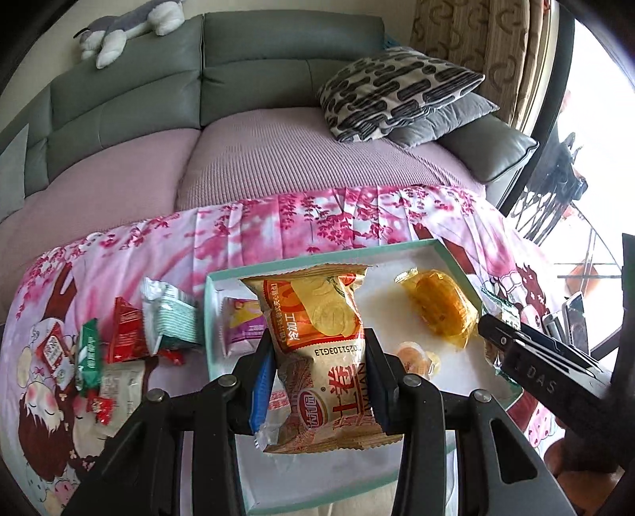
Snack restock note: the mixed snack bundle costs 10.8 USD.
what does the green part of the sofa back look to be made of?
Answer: leather or faux leather
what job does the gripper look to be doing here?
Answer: picking up a snack bag
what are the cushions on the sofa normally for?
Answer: They're for leaning on and making the seat more comfortable.
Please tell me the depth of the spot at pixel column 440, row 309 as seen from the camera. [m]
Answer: 0.228 metres
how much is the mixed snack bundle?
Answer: The mixed snack bundle costs 10.8 USD.
